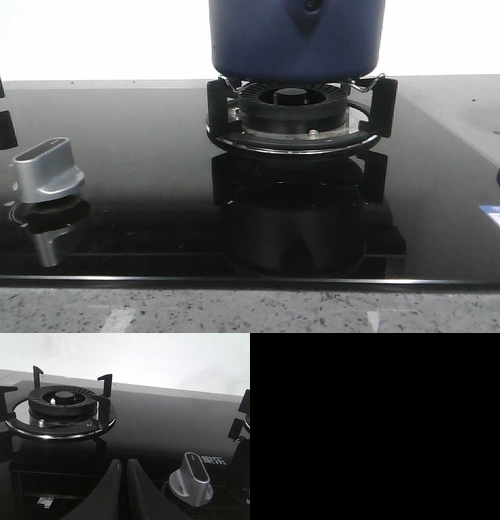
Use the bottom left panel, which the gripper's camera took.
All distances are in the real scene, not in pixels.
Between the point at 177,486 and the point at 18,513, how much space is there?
0.472 ft

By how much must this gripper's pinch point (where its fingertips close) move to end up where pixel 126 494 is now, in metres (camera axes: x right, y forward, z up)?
(0.001, 0.073, -0.041)

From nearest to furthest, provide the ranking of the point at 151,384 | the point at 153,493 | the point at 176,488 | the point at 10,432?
the point at 153,493 → the point at 176,488 → the point at 10,432 → the point at 151,384

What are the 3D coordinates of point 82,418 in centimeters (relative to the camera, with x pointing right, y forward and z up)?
(-6.6, 29.6, 0.0)

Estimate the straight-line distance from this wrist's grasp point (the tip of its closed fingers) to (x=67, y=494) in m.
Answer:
0.09

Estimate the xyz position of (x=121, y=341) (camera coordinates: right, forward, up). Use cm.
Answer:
(-1.0, 53.0, 21.2)

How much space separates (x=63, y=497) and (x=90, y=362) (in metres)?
0.44

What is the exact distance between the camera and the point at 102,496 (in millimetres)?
75

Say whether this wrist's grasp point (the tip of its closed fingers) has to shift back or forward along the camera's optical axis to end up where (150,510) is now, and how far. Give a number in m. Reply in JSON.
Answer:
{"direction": "back", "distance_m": 0.049}

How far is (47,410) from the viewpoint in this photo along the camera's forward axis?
0.28 meters

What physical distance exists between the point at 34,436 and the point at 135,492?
8.48 inches

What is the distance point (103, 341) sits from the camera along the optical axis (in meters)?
0.53

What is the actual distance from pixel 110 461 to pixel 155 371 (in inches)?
15.84

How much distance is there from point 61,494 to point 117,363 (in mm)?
442

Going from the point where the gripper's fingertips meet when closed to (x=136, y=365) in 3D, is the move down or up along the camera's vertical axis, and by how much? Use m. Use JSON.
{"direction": "up", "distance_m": 0.189}

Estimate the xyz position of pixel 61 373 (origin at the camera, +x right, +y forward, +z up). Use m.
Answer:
(-0.187, 0.564, 0.133)

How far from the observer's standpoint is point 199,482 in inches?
6.76

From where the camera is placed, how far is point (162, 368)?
56.6 centimetres

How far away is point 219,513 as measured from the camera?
0.590 feet

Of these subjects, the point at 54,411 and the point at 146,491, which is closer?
the point at 146,491

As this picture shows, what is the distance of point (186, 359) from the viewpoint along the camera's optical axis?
558 mm

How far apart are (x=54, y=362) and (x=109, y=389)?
0.812 ft

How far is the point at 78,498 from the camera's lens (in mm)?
177

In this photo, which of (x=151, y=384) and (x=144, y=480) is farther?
(x=151, y=384)

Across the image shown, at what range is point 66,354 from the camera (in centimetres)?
54.1

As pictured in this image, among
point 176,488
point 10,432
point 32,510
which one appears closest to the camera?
point 32,510
